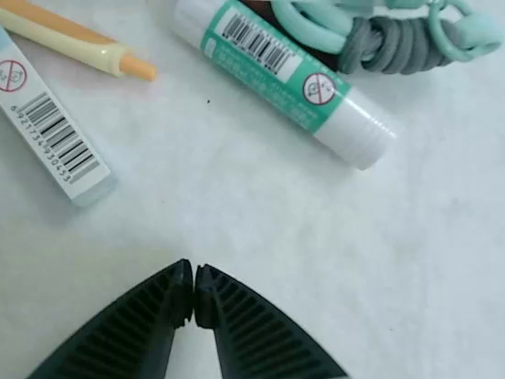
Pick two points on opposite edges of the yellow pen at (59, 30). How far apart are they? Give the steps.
Physical span ~ 1.1 cm
Opposite edges: (52, 49), (65, 19)
Span in the image = sqrt((65 - 52)**2 + (49 - 19)**2) = 33 px
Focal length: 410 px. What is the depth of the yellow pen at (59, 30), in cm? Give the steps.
Distance from the camera = focal length * physical span / span in the image = 410 * 1.1 / 33 = 13.7 cm
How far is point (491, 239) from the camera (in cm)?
14.6
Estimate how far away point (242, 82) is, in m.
0.148
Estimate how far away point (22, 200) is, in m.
0.140
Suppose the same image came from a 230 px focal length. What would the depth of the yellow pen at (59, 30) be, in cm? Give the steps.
Distance from the camera = focal length * physical span / span in the image = 230 * 1.1 / 33 = 7.7 cm
